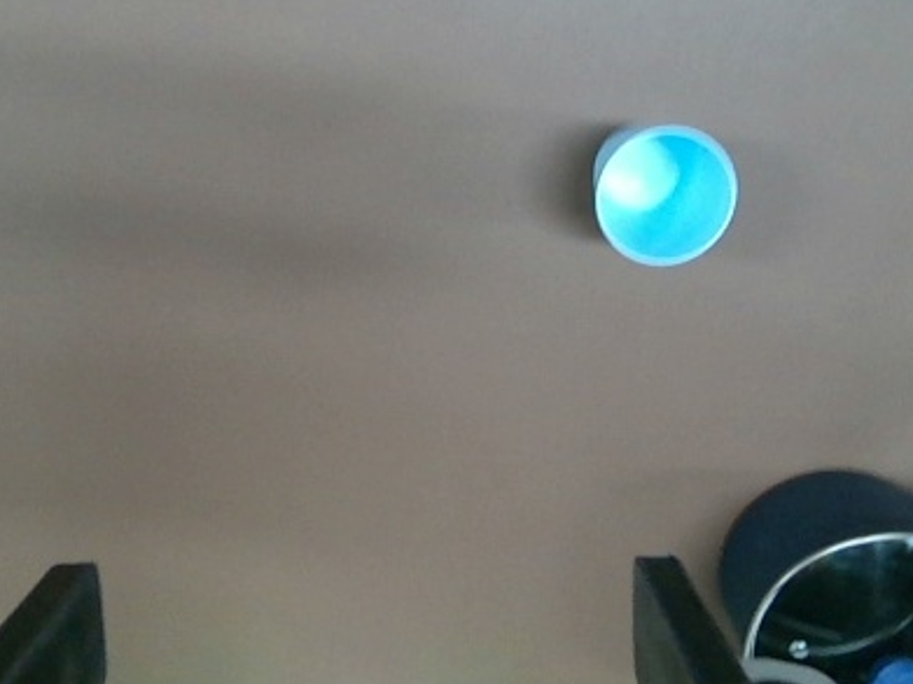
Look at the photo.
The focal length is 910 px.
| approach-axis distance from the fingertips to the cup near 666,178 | 40 centimetres |
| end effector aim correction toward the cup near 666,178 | 16 centimetres to the right and 5 centimetres up |
